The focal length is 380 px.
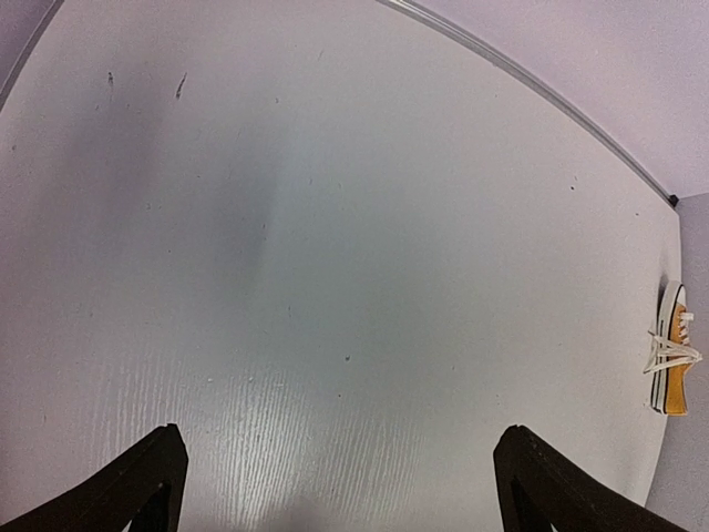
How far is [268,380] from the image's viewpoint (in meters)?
0.272

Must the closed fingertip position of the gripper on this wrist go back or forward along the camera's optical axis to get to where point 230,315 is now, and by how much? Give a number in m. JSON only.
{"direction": "forward", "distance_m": 0.173}

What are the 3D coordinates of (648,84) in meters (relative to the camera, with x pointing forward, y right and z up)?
(0.385, 0.443, 0.254)

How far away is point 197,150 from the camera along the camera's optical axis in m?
0.268

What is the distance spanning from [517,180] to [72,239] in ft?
1.434

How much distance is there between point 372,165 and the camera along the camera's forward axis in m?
0.324

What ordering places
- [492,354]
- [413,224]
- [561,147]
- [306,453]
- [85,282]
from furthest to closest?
[561,147]
[492,354]
[413,224]
[306,453]
[85,282]

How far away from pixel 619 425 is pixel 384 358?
0.471 m

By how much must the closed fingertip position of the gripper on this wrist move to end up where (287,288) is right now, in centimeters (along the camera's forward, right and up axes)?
(19.1, -4.4, 2.9)

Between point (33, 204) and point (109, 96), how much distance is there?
0.339 ft

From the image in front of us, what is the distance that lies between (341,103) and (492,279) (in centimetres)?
22.5

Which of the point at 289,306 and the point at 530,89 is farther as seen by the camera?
the point at 530,89

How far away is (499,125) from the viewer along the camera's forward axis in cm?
39.4

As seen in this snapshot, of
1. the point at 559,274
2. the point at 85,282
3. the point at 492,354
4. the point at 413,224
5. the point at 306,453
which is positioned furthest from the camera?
the point at 559,274

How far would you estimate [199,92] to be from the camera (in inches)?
10.71

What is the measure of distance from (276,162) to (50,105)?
201mm

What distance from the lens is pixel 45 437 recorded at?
0.200 m

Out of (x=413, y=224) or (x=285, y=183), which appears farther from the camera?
(x=413, y=224)

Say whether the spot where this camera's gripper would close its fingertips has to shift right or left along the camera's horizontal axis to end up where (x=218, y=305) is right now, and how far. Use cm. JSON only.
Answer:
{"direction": "left", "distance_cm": 9.2}

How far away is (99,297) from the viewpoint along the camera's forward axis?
0.231m

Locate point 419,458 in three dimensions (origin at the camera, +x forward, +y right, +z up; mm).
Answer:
(313, 69, -185)

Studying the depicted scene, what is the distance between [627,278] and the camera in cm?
48.1

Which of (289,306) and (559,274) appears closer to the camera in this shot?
(289,306)

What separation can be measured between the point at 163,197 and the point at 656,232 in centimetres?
78.7

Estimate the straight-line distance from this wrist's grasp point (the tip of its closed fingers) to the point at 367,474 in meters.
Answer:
0.242

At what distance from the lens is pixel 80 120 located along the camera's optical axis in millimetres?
233

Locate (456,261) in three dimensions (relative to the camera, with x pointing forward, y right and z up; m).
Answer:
(0.347, 0.106, -0.002)
